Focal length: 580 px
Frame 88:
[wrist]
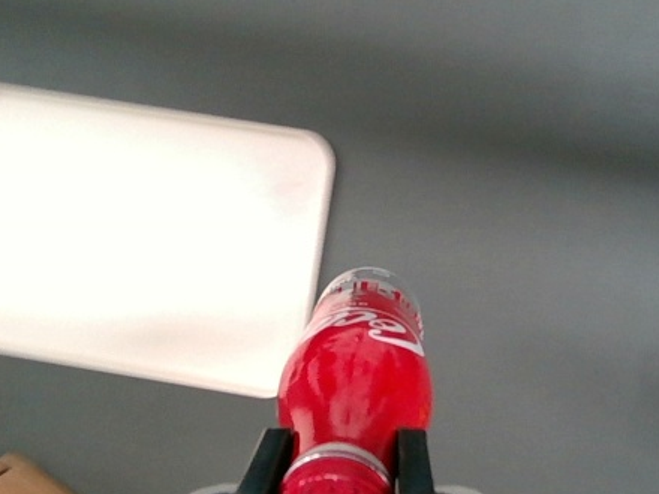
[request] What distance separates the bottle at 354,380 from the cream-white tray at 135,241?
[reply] 49cm
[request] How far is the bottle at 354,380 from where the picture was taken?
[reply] 16cm
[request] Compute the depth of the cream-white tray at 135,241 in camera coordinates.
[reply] 60cm
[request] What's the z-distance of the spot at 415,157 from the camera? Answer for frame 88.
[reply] 56cm
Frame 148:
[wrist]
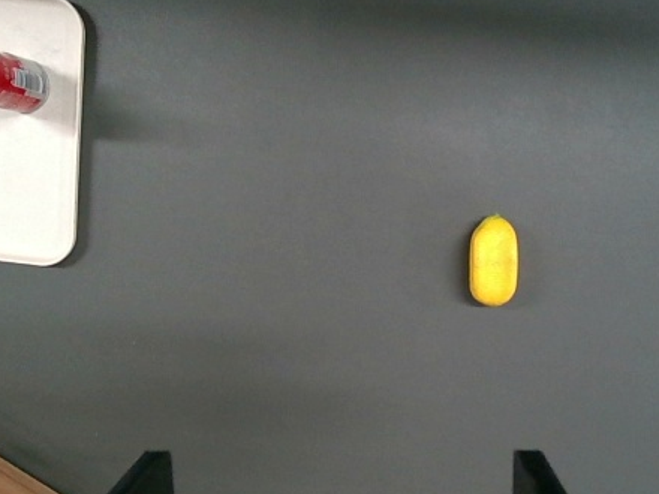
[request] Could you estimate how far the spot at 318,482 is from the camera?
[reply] 62cm
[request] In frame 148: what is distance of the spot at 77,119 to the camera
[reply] 60cm
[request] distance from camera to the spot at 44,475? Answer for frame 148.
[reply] 64cm
